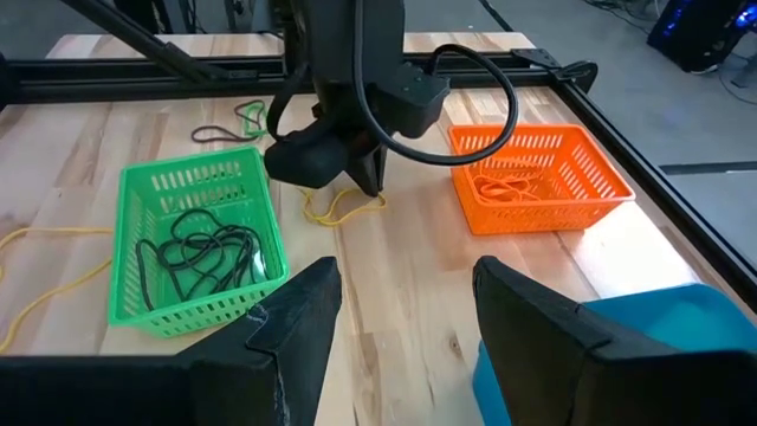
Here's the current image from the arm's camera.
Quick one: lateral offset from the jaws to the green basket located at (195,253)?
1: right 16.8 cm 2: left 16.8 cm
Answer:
2
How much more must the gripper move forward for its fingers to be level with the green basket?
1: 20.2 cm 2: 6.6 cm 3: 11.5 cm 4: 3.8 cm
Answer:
1
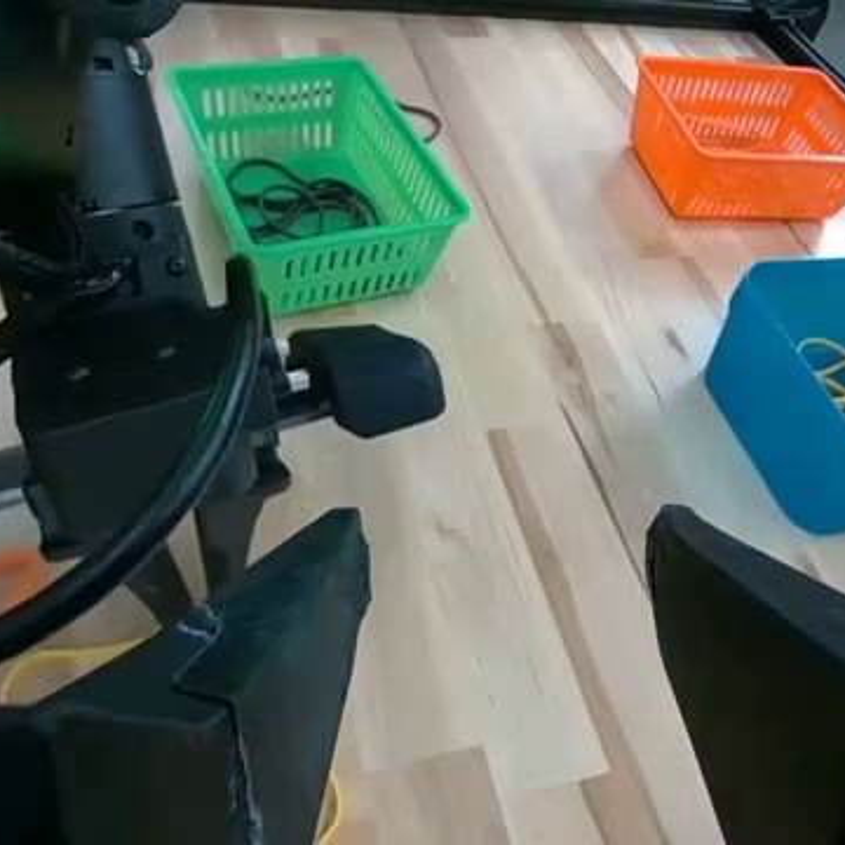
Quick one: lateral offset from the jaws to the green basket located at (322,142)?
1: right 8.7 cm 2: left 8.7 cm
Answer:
2
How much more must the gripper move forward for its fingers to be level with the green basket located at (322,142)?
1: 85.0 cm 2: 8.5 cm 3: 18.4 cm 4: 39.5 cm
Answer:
4
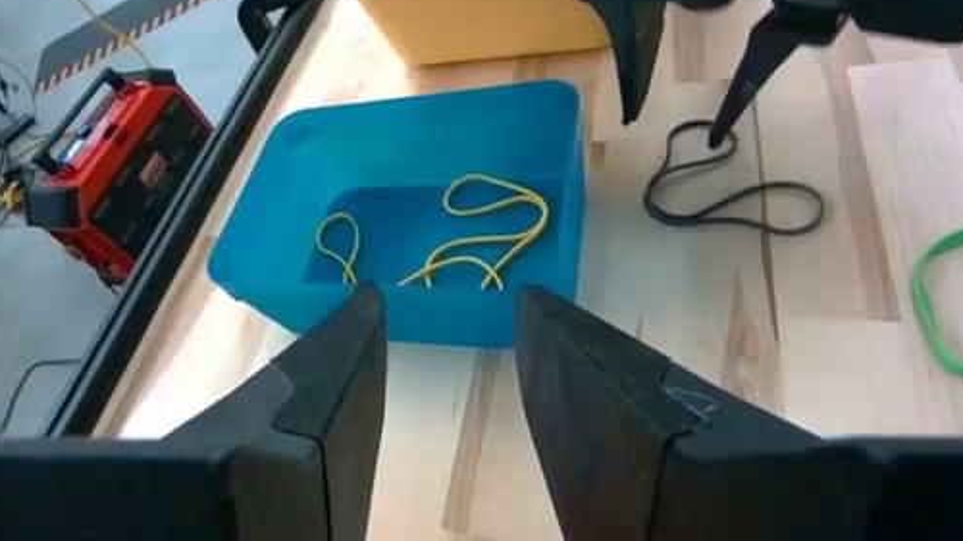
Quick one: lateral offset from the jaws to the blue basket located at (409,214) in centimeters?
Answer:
Left 0.2 cm.
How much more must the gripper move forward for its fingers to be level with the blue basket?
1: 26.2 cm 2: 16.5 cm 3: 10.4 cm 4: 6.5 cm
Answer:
1
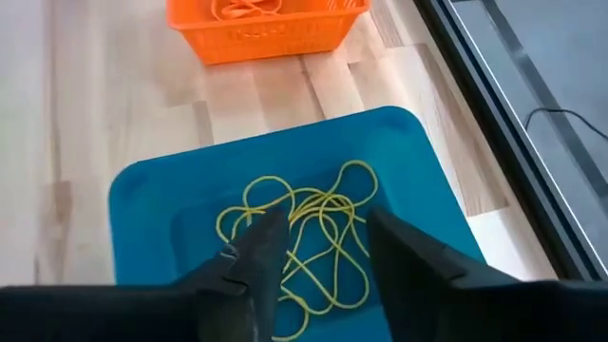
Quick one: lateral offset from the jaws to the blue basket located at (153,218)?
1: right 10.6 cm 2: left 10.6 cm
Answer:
2
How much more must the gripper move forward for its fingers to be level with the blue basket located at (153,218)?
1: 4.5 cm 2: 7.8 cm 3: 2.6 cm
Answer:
2
